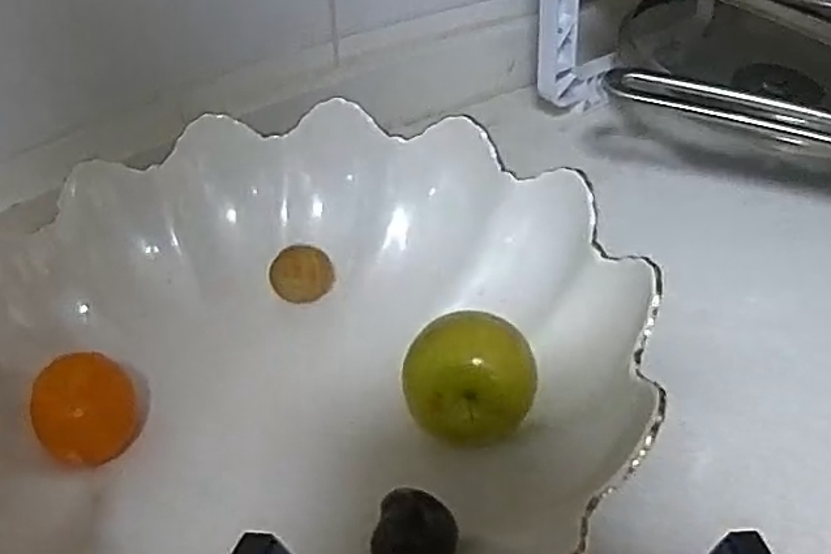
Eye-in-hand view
Find the true width of the green fruit seen at (x=470, y=376). Measure in inches. Just the number.
1.8

Which of the small dark fruit seen at (x=419, y=535) and the white scalloped bowl is at the front, depth-wise?
small dark fruit

Calculate the distance from the green fruit seen at (x=470, y=376) to the white scalloped bowl seen at (x=281, y=422). Measure in inches. Just the number.
3.4

